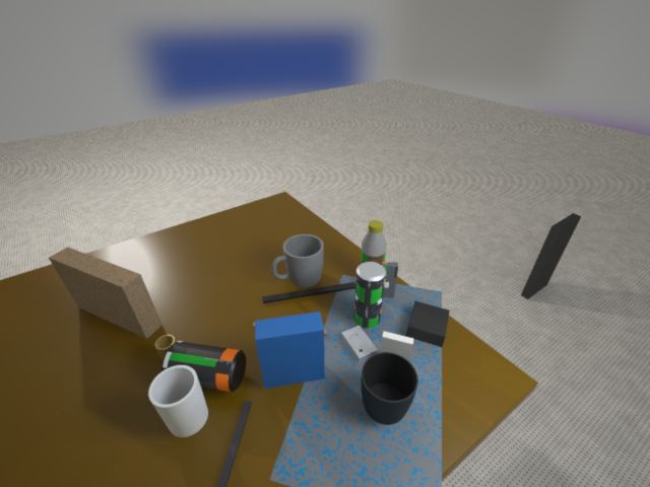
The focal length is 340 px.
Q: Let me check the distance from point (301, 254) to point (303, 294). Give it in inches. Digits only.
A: 4.3
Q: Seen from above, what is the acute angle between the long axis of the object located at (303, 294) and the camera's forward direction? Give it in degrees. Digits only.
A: 78
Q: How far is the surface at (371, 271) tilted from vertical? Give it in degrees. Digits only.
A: 90
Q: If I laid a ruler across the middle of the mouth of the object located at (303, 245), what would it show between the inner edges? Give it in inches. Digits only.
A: 3.1
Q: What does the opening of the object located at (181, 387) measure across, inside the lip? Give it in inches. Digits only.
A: 2.2
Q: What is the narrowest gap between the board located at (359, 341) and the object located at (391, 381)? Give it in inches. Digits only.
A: 1.8
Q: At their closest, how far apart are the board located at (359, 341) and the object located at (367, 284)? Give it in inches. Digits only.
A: 0.3
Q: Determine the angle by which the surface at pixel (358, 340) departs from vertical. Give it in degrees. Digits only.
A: 83
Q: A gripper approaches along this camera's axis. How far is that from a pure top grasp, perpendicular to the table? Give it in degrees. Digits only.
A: 54
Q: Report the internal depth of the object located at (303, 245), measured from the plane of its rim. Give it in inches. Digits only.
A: 3.4
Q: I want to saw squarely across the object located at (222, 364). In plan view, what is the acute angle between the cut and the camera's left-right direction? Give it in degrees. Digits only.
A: 80
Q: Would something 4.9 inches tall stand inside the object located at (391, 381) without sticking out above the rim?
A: no
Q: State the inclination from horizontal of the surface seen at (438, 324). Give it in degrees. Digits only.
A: 0
